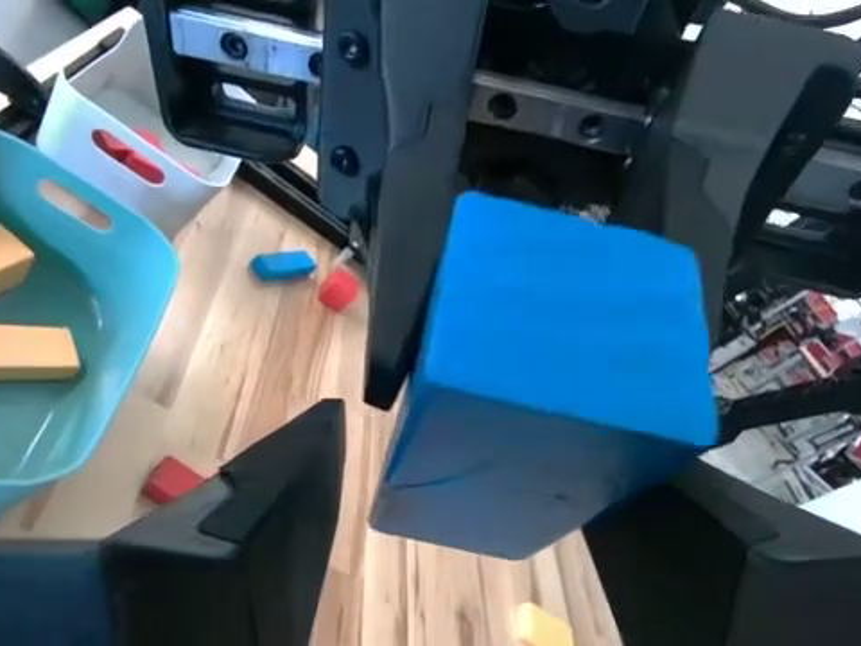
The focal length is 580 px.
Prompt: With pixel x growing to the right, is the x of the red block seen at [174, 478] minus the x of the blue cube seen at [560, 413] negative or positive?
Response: Negative.

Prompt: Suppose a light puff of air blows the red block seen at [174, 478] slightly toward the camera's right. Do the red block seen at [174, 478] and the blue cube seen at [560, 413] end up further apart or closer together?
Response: Closer together.

